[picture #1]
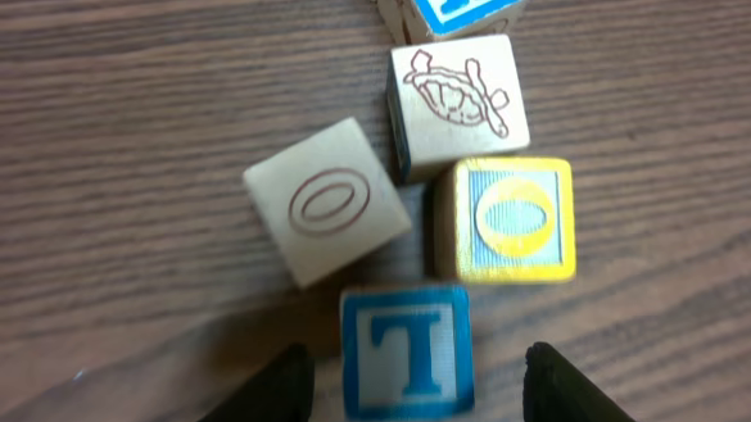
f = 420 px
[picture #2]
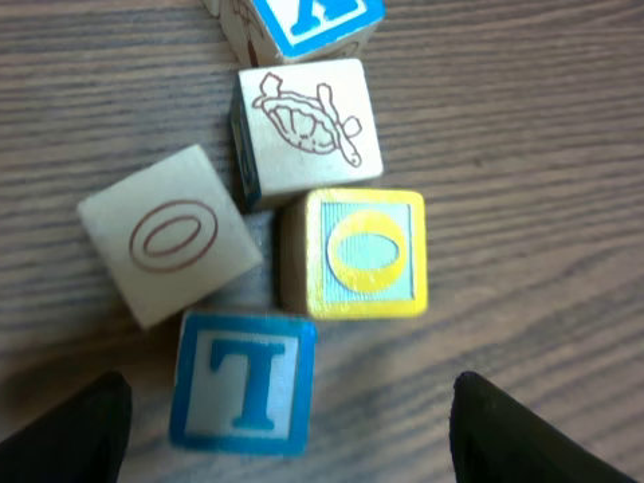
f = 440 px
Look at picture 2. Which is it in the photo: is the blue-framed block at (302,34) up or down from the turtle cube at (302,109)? up
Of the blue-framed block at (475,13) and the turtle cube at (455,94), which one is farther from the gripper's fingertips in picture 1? the blue-framed block
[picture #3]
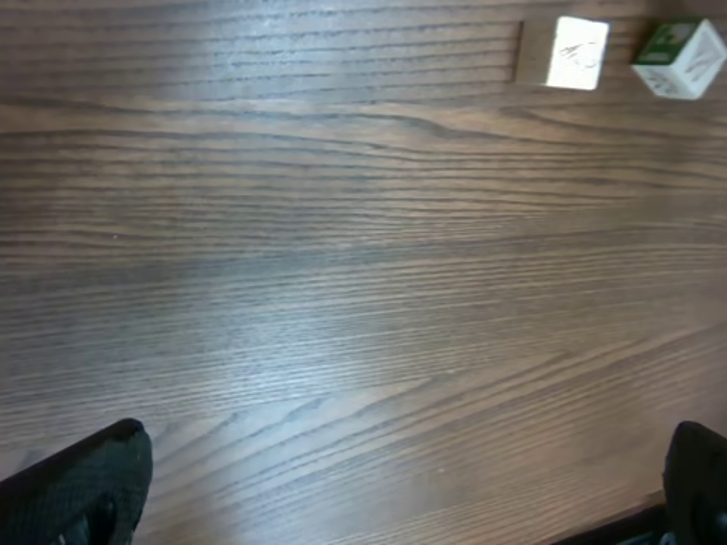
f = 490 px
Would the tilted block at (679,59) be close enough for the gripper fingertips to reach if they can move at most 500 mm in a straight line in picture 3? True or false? true
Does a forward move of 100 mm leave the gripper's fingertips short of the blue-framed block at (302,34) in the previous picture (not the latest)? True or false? false
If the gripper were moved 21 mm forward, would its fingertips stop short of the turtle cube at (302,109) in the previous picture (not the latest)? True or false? true
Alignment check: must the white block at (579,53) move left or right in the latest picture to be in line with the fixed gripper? left
